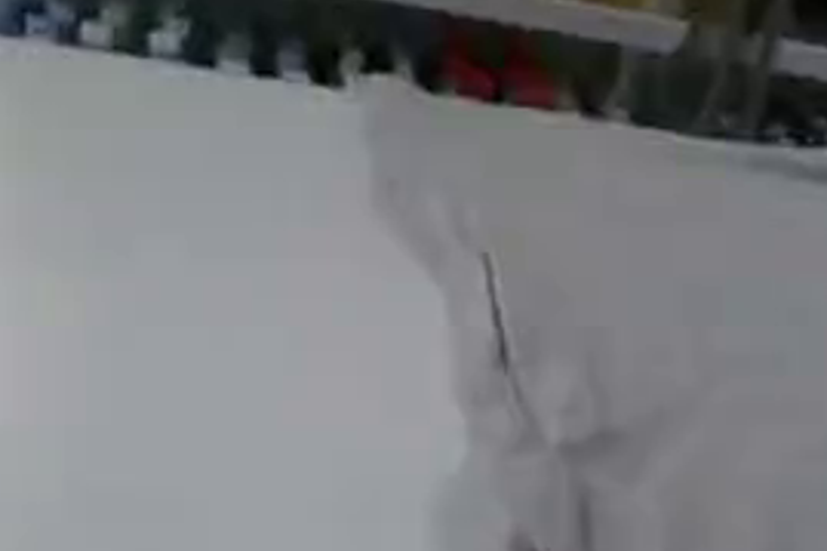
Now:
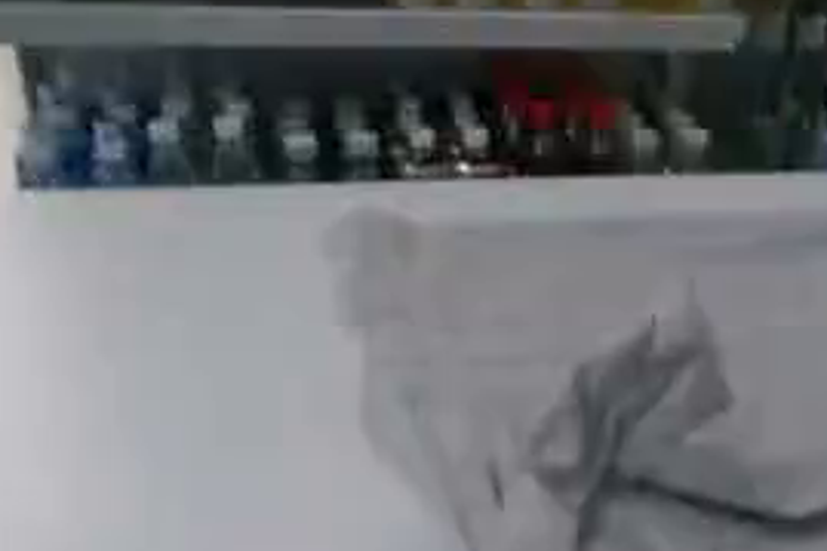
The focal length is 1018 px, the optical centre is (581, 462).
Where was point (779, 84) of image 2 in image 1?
[709, 92]
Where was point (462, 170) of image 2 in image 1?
hidden
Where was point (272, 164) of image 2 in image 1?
hidden
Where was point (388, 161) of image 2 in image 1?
hidden
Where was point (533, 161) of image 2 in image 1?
hidden
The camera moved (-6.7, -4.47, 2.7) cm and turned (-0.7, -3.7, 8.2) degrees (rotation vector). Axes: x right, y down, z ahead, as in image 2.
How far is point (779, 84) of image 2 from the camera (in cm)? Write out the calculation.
Same point in image 1: (709, 92)
Lens distortion: small
With the camera's turn undone = (709, 92) rotated by (0.7, 3.7, -8.2) degrees = (721, 55)
Parallax in x = 721 − 779 = -58 px
Pixels from centre = 721 − 581 = 140 px
Depth = (focal length × move right − pixels from centre × move ahead) ÷ parallax = (1018 × (-6.7) − 140 × 2.7) ÷ (-58) = (-6820.6 − 378) ÷ (-58) = -7198.6 ÷ (-58) = 124.1 cm
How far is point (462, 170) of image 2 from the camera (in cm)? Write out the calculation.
Same point in image 1: hidden, so can't triangulate
Depth ≈ 124.9 cm
